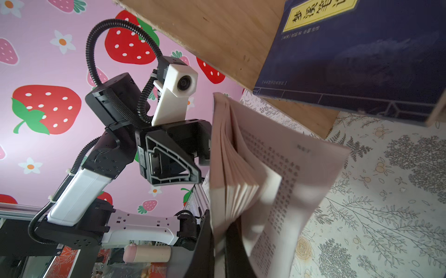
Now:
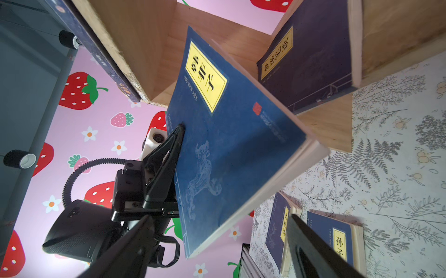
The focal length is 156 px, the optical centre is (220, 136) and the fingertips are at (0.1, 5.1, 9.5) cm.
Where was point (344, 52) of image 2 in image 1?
[439, 70]
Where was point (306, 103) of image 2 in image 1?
[339, 105]
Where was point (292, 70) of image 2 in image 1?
[337, 45]
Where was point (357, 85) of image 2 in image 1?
[427, 124]
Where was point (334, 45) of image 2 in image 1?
[428, 46]
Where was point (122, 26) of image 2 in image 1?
out of view
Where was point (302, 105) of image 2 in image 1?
[333, 104]
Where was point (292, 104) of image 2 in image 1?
[319, 93]
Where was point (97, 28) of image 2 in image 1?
out of view
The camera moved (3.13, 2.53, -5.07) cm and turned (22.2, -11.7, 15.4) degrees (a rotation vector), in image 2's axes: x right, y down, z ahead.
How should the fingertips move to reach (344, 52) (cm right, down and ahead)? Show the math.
Same point in image 1: (439, 70)
Lens distortion: small
Corrected for the turn = (439, 70) rotated by (-22.2, 11.7, -15.4) degrees = (485, 56)
Parallax in x = 485 - 344 = 141 px
Pixels from centre = 485 - 220 = 265 px
Depth = (focal length · move right - pixels from centre · move ahead) / parallax = (156 · 3.13 - 265 · (-5.07)) / 141 = (488.28 - (-1343.55)) / 141 = 1831.83 / 141 = 13.0 cm
Right of the camera ≈ 10.3 cm
Down from the camera ≈ -6.6 cm
From the fingertips = (right, down, depth) - fingertips = (10.3, -6.6, 13.0) - (0.1, 5.1, 9.5) = (10.2, -11.7, 3.5) cm
Between the fingers? no
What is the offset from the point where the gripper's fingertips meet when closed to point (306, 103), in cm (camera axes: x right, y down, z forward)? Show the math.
Same point in image 1: (339, 105)
Lens distortion: small
Corrected for the turn = (339, 105) rotated by (-22.2, 11.7, -15.4) degrees = (385, 125)
Parallax in x = 385 - 306 = 79 px
Pixels from centre = 385 - 220 = 165 px
Depth = (focal length · move right - pixels from centre · move ahead) / parallax = (156 · 3.13 - 165 · (-5.07)) / 79 = (488.28 - (-836.55)) / 79 = 1324.83 / 79 = 16.8 cm
Right of the camera ≈ 9.3 cm
Down from the camera ≈ -3.2 cm
From the fingertips = (right, down, depth) - fingertips = (9.3, -3.2, 16.8) - (0.1, 5.1, 9.5) = (9.2, -8.3, 7.3) cm
Between the fingers? no
